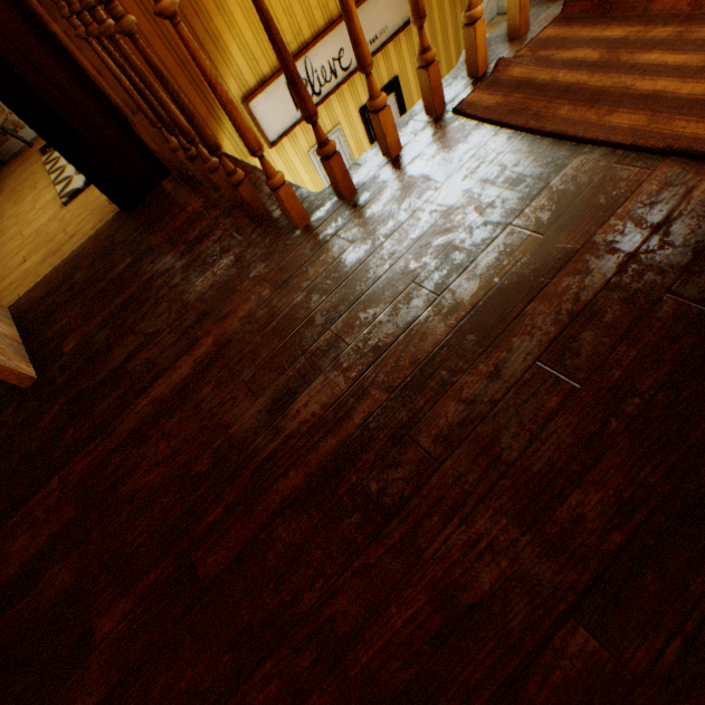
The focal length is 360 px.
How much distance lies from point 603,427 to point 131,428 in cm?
180

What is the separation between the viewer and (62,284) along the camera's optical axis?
8.88 ft

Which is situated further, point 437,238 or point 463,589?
point 437,238

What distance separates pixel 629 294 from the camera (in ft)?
3.51

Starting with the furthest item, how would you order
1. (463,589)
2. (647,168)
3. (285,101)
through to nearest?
1. (285,101)
2. (647,168)
3. (463,589)

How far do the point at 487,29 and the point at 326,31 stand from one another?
7.17ft

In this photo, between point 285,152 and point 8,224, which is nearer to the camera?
point 285,152

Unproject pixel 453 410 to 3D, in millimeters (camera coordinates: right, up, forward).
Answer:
(309, -178, 1100)

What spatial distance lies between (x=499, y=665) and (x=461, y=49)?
211 inches

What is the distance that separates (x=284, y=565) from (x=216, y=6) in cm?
359

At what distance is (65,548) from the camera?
1.42 meters

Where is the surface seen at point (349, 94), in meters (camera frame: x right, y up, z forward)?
(-0.03, 2.55, 3.53)

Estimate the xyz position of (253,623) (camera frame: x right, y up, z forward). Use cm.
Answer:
(-28, -77, 102)

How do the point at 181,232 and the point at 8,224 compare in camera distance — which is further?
the point at 8,224

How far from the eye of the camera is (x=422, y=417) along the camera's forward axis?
1126 mm

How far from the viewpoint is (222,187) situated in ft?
7.02

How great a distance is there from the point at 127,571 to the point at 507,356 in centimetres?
149

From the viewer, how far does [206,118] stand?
291cm

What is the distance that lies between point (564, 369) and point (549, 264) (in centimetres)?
40

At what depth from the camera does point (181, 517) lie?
1.28 m

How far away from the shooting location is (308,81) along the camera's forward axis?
321 centimetres

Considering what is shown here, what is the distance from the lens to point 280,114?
10.5 feet

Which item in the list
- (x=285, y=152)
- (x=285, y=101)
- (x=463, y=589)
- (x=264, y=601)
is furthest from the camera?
(x=285, y=152)
